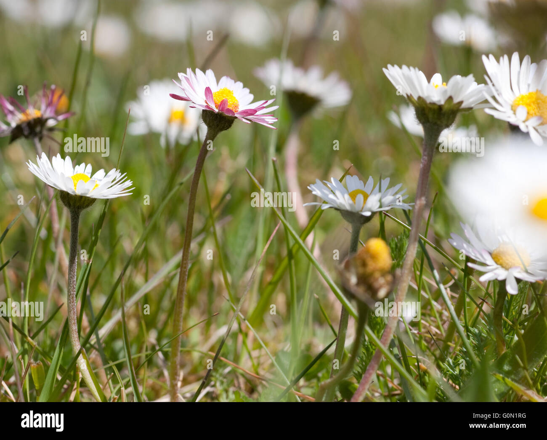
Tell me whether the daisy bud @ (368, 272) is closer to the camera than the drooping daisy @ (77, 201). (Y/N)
Y
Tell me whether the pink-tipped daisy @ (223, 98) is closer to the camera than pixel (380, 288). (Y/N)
N
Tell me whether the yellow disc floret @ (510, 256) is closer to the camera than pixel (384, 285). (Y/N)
N
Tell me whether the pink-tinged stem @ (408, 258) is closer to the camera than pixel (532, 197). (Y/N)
Y
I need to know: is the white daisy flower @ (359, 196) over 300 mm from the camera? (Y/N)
N
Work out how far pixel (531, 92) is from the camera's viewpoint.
Close to 16.2 cm.
